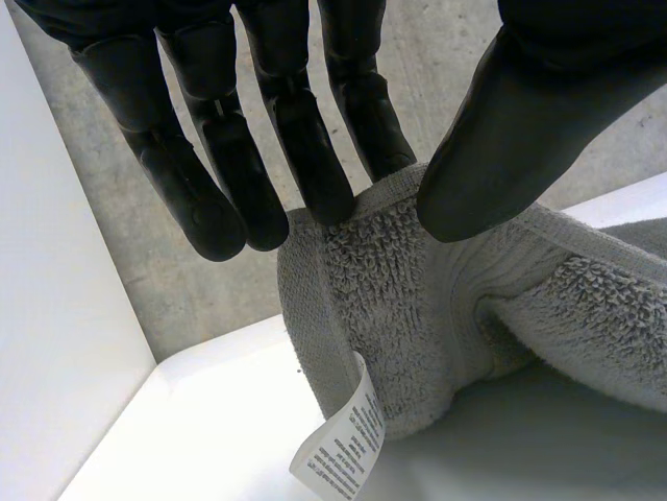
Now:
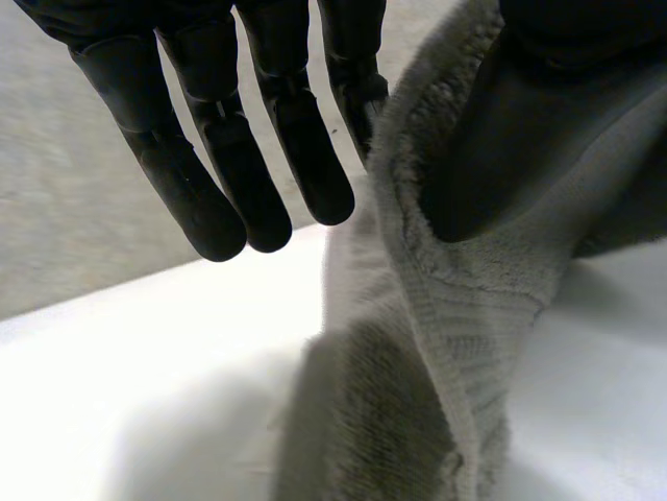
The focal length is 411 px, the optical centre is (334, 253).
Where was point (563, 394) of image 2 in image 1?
out of view
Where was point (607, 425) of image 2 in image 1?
out of view
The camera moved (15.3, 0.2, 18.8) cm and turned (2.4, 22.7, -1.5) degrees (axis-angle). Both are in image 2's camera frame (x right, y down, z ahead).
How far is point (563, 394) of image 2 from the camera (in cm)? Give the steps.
In image 1: out of view, so can't triangulate
Depth ≈ 25.6 cm
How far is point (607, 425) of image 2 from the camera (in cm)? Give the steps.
In image 1: out of view, so can't triangulate
Depth ≈ 23.1 cm
